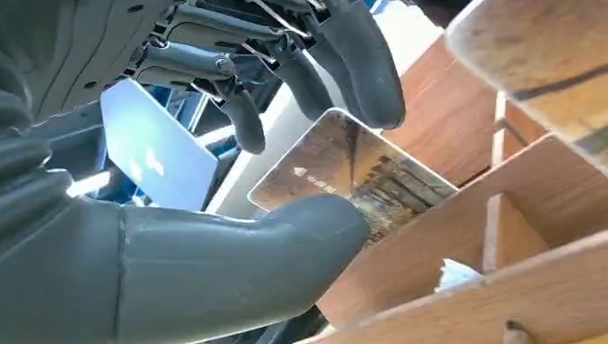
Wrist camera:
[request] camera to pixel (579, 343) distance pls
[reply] Along the camera's viewing axis, pixel (579, 343) is 6.8 cm out.
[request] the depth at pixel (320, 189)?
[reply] Pixel (320, 189) sits 12.1 cm from the camera.
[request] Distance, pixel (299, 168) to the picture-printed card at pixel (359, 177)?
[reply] A string stretched from pixel (299, 168) to the picture-printed card at pixel (359, 177) would measure 1.8 cm.
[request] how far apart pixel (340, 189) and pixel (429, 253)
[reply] The Euclidean distance from pixel (340, 189) to pixel (429, 253) measures 3.2 cm.
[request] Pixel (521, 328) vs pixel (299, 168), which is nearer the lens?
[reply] Between pixel (521, 328) and pixel (299, 168), the one more in the foreground is pixel (521, 328).
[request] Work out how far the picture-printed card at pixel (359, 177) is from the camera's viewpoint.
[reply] The depth of the picture-printed card at pixel (359, 177) is 11.4 cm.
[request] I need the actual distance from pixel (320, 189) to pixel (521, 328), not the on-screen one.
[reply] Pixel (521, 328) lies at a distance from pixel (320, 189) of about 6.4 cm.
